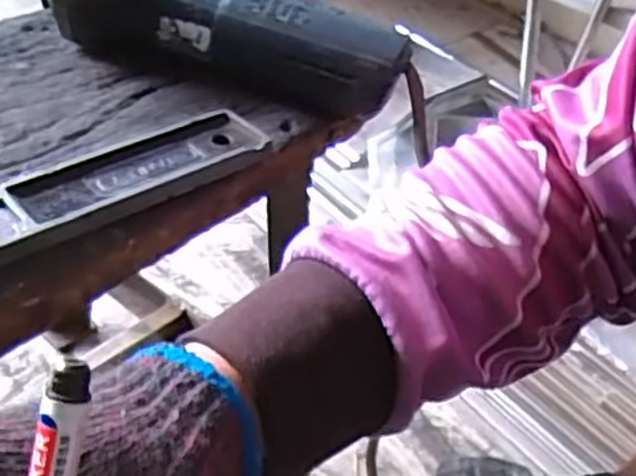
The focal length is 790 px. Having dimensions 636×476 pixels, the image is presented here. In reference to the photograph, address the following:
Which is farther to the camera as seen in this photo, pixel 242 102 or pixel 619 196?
pixel 242 102

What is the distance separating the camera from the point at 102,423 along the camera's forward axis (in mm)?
220

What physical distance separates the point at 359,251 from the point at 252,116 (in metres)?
0.214

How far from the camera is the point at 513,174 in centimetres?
33.0

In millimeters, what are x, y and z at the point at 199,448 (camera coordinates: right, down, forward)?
(-35, 62, 233)

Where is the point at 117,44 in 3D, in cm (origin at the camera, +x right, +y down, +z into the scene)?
(-13.3, -12.9, 51.5)

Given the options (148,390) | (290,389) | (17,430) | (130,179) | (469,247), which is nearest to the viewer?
(17,430)

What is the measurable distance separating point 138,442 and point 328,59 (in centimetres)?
30.1

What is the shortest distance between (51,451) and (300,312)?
0.365 feet

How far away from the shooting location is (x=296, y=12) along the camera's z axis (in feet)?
1.542

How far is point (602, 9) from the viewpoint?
1.060 m

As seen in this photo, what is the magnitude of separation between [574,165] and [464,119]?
84.5cm

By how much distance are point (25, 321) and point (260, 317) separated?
0.469 ft

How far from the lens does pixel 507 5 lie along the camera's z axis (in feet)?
5.150

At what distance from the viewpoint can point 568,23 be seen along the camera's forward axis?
4.792 ft

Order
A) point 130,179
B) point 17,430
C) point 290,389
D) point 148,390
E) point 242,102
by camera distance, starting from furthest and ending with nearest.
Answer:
point 242,102 → point 130,179 → point 290,389 → point 148,390 → point 17,430

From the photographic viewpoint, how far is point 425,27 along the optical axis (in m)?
1.486

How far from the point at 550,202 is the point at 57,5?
0.345 meters

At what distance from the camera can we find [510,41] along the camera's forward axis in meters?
1.464

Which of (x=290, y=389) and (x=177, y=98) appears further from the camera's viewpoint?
(x=177, y=98)

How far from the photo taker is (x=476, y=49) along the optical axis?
1.437m

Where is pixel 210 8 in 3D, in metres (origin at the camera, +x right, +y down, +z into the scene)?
(-0.066, -0.141, 0.478)

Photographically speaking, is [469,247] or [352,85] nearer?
[469,247]
